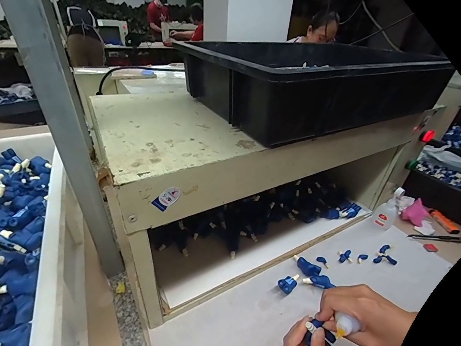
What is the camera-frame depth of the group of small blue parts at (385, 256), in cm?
51.2
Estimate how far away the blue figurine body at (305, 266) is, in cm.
47.1
